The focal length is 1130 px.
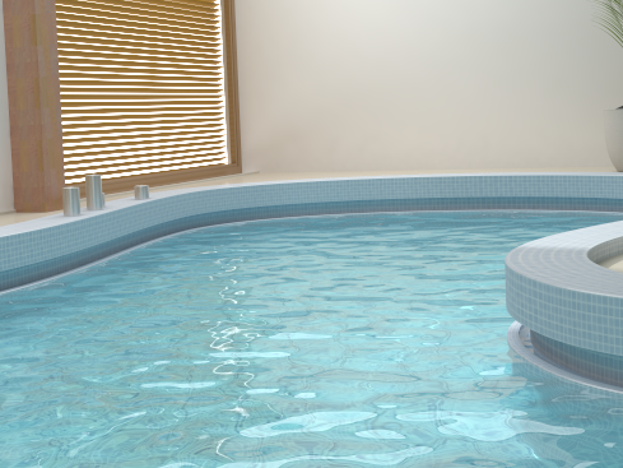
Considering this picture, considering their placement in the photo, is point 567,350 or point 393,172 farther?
point 393,172

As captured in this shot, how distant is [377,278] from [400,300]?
786 millimetres

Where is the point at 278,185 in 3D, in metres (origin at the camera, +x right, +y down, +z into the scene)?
(-0.31, -0.45, 10.56)

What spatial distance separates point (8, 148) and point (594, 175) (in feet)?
16.5

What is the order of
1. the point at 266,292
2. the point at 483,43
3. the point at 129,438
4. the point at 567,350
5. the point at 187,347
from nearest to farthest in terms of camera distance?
the point at 129,438 → the point at 567,350 → the point at 187,347 → the point at 266,292 → the point at 483,43

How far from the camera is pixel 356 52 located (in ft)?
43.7

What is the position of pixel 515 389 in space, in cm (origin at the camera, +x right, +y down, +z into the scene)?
(71, 54, 395)

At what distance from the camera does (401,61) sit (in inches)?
517

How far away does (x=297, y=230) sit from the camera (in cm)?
955

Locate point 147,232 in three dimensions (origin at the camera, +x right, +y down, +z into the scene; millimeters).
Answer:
(-1324, -14, 9210)

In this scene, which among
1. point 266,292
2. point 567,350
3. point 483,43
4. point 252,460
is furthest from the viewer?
point 483,43

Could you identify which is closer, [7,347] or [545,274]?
[545,274]

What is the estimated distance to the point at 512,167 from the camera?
1281 cm

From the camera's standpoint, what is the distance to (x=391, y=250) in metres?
7.93

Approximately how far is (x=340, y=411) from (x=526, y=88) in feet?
31.0

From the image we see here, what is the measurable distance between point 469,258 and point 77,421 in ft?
13.2

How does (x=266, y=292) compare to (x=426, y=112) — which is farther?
(x=426, y=112)

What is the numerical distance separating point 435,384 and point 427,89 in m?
9.30

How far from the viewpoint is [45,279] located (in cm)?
715

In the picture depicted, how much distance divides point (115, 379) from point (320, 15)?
9606mm

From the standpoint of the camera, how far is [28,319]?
5804mm

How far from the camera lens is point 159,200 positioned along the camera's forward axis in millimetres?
9212

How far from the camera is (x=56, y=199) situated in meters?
9.37
